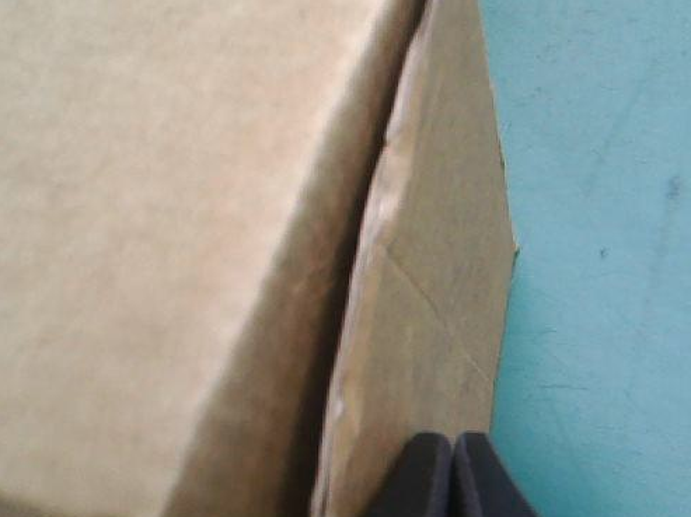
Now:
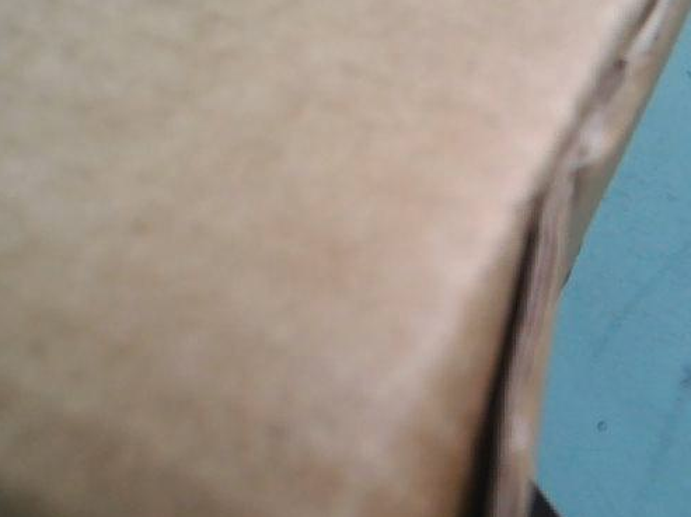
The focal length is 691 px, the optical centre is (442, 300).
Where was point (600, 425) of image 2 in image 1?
[603, 252]
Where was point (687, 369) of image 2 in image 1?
[671, 182]
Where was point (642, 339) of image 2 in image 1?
[626, 166]
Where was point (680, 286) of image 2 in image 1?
[653, 106]
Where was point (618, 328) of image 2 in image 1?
[603, 162]
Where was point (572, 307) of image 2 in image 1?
[558, 155]
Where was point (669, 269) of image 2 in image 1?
[640, 93]
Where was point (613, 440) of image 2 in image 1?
[616, 262]
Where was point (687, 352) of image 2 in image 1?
[669, 166]
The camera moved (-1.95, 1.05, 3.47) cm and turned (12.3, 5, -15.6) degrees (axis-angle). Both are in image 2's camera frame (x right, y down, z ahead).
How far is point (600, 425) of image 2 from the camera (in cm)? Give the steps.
Match in image 1: (603, 252)
Lens distortion: small
Without the rotation = (603, 252) rotated by (-12.3, -5, 15.6) degrees = (530, 436)
Parallax in x = 530 - 600 = -70 px
Pixels from centre = 530 - 442 = 88 px
Depth = (focal length × move right - pixels from centre × move ahead) / parallax = (691 × (-1.95) - 88 × 3.47) / (-70) = (-1347.45 - 305.36) / (-70) = -1652.81 / (-70) = 23.6 cm
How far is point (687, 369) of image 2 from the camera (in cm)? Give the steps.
Match in image 1: (671, 182)
Lens distortion: small
Without the rotation = (671, 182) rotated by (-12.3, -5, 15.6) degrees = (608, 387)
Parallax in x = 608 - 687 = -79 px
Pixels from centre = 608 - 442 = 166 px
Depth = (focal length × move right - pixels from centre × move ahead) / parallax = (691 × (-1.95) - 166 × 3.47) / (-79) = (-1347.45 - 576.02) / (-79) = -1923.47 / (-79) = 24.3 cm
